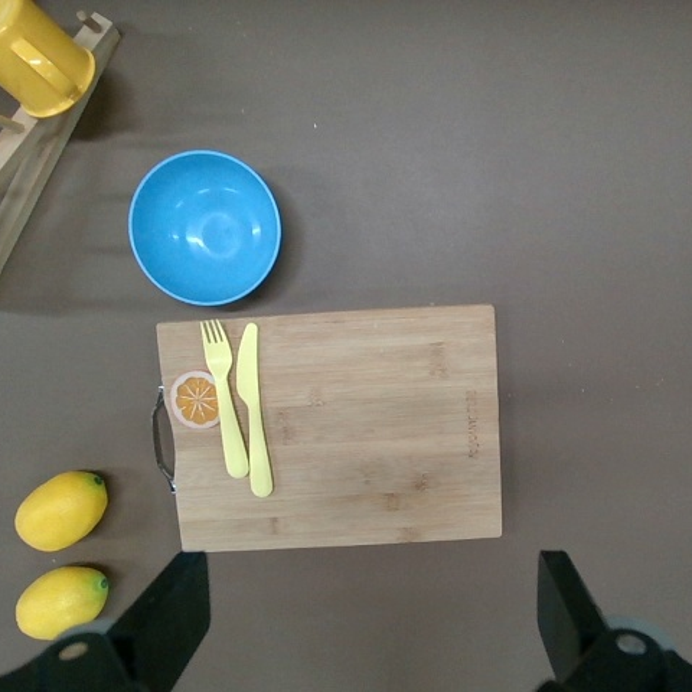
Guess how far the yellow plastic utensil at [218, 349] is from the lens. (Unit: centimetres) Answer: 53.9 cm
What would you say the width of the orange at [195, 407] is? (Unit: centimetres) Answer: 4.7 cm
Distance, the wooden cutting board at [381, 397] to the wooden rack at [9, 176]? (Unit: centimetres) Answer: 38.0 cm
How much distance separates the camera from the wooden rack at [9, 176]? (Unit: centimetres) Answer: 47.7 cm
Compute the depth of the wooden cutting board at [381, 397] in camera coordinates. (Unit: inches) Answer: 21.6 in
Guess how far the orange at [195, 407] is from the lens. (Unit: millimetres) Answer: 548 mm
